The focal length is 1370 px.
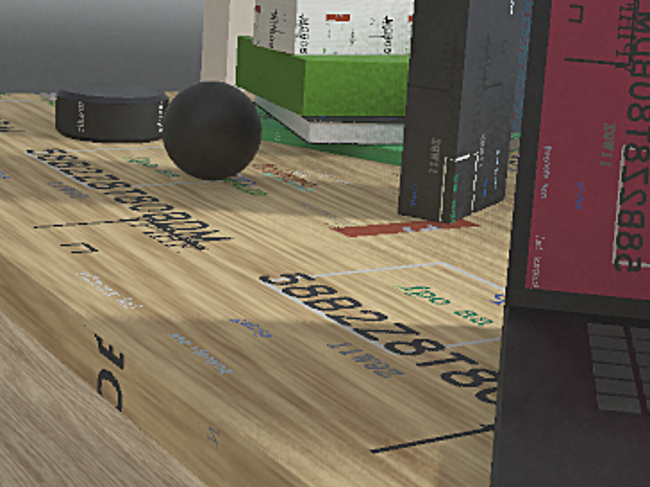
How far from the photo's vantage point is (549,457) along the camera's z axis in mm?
463

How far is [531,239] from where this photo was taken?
638mm

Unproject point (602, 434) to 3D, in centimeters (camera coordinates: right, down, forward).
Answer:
(9.9, 6.8, 48.6)

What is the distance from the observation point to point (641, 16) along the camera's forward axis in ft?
2.098

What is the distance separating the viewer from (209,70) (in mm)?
2457

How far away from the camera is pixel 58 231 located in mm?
769

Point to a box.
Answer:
(461,68)

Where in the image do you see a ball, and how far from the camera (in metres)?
[211,131], 0.888 metres

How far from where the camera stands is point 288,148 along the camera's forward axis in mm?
1061

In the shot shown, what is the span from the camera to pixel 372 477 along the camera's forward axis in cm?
46.9

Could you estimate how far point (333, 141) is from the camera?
1.028 m
